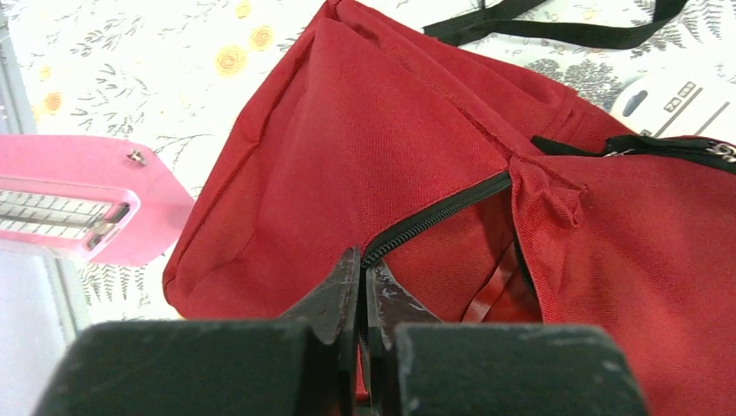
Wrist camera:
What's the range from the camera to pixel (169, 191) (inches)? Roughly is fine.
Approximately 14 inches

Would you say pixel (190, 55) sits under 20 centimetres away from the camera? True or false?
False

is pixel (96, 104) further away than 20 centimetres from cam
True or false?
True

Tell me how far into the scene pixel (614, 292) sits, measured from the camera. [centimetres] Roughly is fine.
Approximately 21 centimetres

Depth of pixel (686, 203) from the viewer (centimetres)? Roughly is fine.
Approximately 19 centimetres

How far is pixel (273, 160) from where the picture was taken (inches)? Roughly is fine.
Approximately 11 inches

